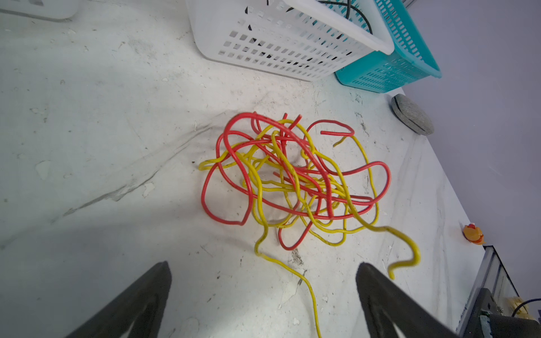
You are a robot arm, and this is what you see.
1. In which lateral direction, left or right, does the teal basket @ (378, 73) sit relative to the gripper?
I'd say right.
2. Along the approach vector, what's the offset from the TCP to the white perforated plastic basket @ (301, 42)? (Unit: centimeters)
Around 17.2 cm forward.
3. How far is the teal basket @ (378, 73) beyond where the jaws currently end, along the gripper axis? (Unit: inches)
About 12.2 in.
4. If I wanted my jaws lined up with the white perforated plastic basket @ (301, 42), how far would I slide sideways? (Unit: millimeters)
Close to 41 mm right.
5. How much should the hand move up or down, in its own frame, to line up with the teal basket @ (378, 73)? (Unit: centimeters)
It's 7.5 cm up in the gripper's frame.
